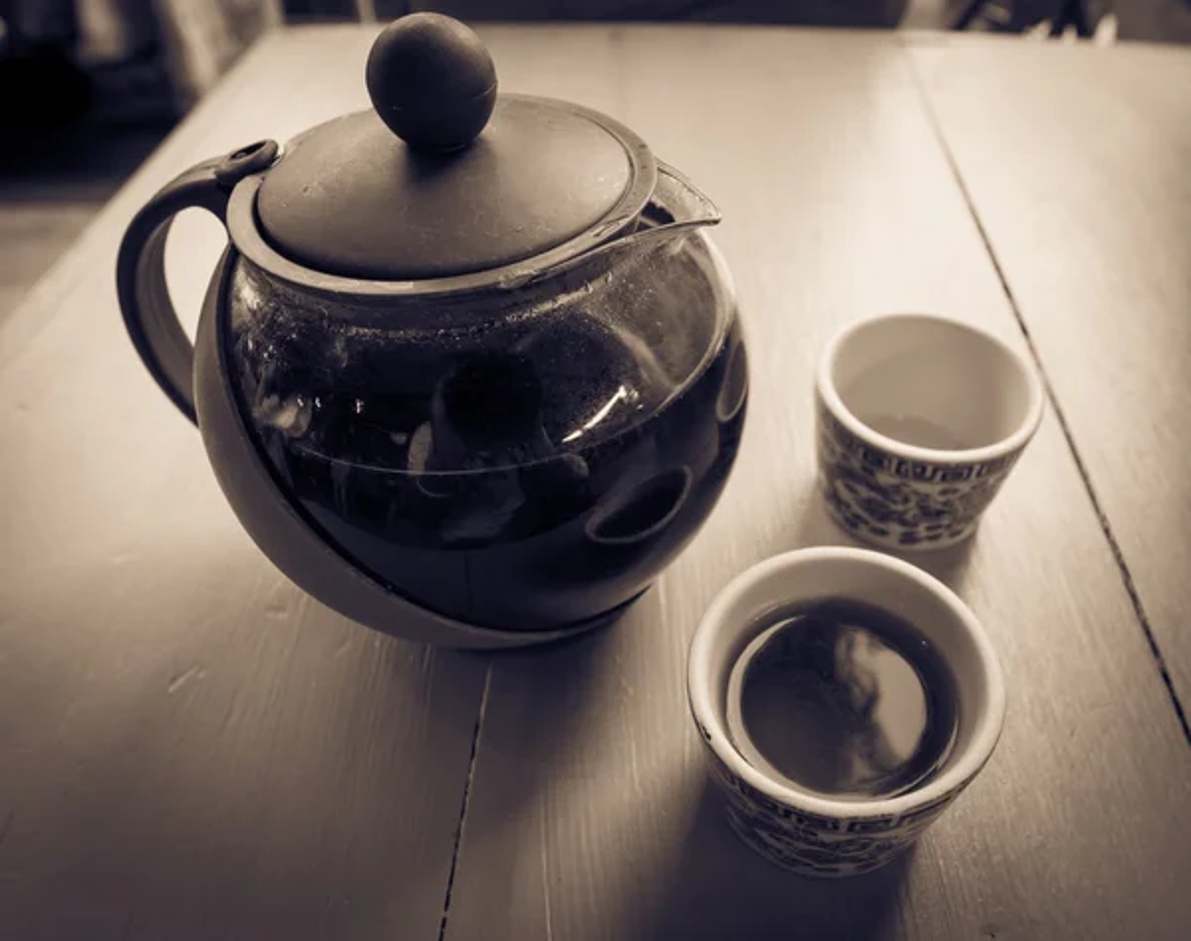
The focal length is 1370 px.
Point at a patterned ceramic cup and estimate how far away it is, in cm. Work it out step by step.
Location: (806, 810)
Edges: (822, 874), (854, 552)
Span in pixels = √((854 - 822)² + (874 - 552)²) = 324 px
True span ≈ 7.9 cm
Distance = focal length × true span / span in pixels = 1370 × 7.9 / 324 = 33.4 cm
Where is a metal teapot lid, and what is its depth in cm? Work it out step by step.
Location: (451, 169)
Edges: (264, 181), (654, 161)
Span in pixels = √((654 - 264)² + (181 - 161)²) = 391 px
True span ≈ 9.2 cm
Distance = focal length × true span / span in pixels = 1370 × 9.2 / 391 = 32.2 cm
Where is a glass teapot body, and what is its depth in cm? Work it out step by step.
Location: (499, 421)
Edges: (245, 429), (741, 413)
Span in pixels = √((741 - 245)² + (429 - 413)²) = 496 px
True span ≈ 12.1 cm
Distance = focal length × true span / span in pixels = 1370 × 12.1 / 496 = 33.4 cm
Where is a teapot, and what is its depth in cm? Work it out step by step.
Location: (457, 354)
Edges: (237, 151), (671, 556)
Span in pixels = √((671 - 237)² + (556 - 151)²) = 594 px
True span ≈ 14.4 cm
Distance = focal length × true span / span in pixels = 1370 × 14.4 / 594 = 33.2 cm
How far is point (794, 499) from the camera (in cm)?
44.9
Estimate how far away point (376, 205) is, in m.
0.320
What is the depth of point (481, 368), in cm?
32.3
